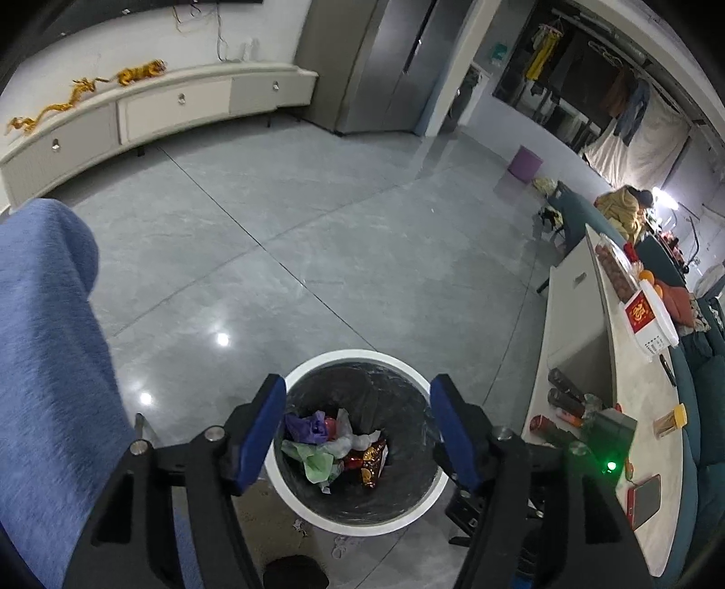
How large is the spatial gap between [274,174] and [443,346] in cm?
97.2

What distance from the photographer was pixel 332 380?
40.9 cm

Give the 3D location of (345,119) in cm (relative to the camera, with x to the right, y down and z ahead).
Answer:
(-8.3, -113.4, 142.3)

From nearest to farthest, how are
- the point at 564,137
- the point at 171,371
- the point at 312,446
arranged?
1. the point at 312,446
2. the point at 171,371
3. the point at 564,137

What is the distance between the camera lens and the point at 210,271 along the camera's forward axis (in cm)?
70.1

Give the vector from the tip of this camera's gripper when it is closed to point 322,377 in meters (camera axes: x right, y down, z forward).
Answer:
(-0.051, 0.068, 0.254)

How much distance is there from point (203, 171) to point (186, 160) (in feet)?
0.55

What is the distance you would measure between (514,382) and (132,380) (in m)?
1.08

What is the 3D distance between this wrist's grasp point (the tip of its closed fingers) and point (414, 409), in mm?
308

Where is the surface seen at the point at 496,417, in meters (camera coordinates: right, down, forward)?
(0.400, 0.325, 0.688)

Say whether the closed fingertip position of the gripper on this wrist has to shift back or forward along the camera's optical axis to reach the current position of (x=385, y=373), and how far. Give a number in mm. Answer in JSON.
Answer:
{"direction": "forward", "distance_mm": 265}

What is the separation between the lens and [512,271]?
1.19 meters

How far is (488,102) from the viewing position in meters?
2.51

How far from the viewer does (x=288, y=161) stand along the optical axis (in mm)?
1171

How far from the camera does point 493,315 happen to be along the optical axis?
941 millimetres

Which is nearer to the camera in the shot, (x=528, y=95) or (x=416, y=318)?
(x=416, y=318)

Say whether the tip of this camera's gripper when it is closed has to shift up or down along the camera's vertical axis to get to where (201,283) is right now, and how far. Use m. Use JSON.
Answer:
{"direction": "up", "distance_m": 0.093}

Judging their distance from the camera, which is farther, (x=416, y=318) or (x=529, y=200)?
(x=529, y=200)

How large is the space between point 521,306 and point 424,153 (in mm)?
1383

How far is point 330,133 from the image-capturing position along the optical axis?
1.55 metres

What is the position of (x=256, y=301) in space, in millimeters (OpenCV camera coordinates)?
(-267, -10, 695)

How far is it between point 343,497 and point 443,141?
281.2 centimetres

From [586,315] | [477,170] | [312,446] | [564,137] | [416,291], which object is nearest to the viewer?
[312,446]

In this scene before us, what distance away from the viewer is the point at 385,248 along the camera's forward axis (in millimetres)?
972

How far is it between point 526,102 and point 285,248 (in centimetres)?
358.4

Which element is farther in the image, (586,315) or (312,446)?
(586,315)

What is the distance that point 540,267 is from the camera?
133.4 centimetres
